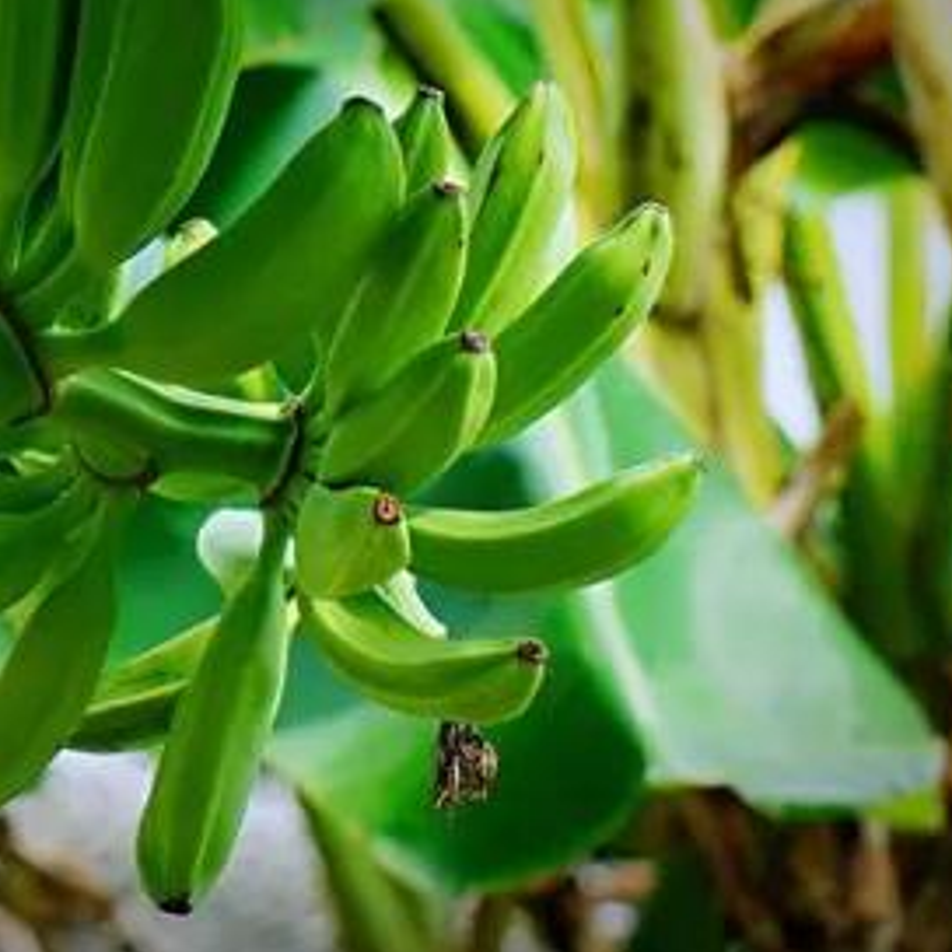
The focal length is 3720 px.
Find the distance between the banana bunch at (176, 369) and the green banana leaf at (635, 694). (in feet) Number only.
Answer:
1.3
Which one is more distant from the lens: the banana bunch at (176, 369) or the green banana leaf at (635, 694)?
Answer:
green banana leaf
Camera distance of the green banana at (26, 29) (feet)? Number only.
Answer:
4.0
